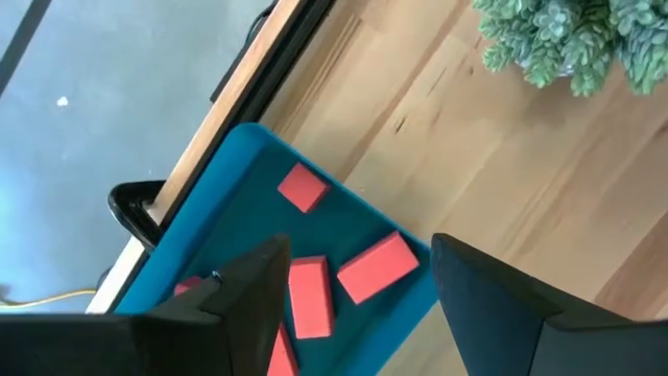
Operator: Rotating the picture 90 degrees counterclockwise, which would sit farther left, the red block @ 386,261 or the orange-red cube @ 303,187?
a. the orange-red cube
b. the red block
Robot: a. the orange-red cube
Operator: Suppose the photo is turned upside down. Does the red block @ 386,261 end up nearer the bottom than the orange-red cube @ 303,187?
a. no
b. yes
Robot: a. no
